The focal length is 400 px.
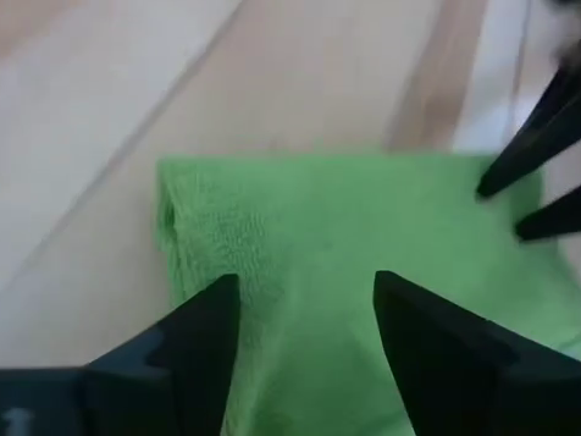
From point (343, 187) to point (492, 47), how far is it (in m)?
0.21

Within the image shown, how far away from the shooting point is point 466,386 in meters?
0.07

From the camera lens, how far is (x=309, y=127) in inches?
7.15

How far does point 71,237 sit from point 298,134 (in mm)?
102

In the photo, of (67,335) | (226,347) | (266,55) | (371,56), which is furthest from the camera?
(371,56)

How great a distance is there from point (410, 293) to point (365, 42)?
0.578 ft

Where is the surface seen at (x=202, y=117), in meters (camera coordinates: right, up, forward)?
(-0.035, 0.039, 0.154)

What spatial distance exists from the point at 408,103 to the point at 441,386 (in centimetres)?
18.3

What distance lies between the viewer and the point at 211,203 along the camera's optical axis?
137 mm

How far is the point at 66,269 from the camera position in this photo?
114 mm

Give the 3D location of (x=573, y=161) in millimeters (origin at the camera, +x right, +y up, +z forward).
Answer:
(208, 41, 301)

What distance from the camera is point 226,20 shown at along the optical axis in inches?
6.96

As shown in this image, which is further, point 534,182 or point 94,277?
point 534,182

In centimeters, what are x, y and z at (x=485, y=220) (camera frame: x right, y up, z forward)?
(10.1, -0.1, 21.2)

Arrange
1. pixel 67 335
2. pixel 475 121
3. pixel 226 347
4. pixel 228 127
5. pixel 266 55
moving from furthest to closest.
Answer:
1. pixel 475 121
2. pixel 266 55
3. pixel 228 127
4. pixel 67 335
5. pixel 226 347

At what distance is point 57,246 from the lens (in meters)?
0.12

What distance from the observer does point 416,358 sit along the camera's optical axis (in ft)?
0.27

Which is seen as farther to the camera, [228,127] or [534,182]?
[534,182]

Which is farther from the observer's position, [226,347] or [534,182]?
[534,182]

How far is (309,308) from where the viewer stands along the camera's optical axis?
0.14 metres

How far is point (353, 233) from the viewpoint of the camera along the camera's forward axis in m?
0.17

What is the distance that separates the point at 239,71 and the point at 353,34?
8.3 centimetres

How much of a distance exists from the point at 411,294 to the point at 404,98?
16.3 cm
